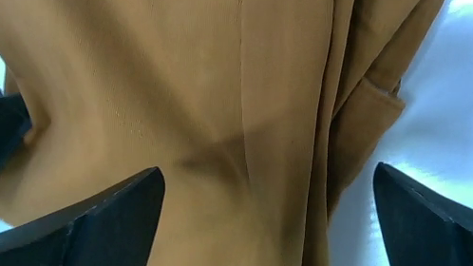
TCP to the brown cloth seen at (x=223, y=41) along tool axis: 2 inches
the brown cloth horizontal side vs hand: Left
